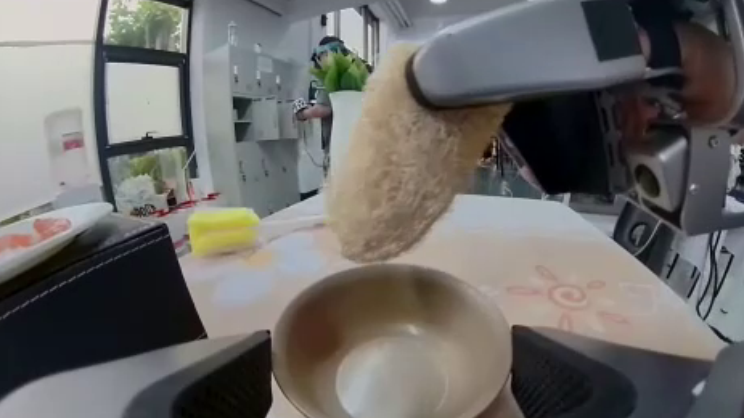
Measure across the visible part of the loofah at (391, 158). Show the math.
True size ≈ 5.4 cm
Edges: (351, 135), (455, 194)
Apparent size = sqrt((455 - 351)^2 + (194 - 135)^2) = 120 px
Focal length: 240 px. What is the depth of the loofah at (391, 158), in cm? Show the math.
Distance = focal length * true size / apparent size = 240 * 5.4 / 120 = 10.8 cm
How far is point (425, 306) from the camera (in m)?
0.151
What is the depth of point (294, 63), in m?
2.558
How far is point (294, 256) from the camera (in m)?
0.285
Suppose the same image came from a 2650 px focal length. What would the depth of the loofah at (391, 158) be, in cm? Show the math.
Distance = focal length * true size / apparent size = 2650 * 5.4 / 120 = 119.3 cm
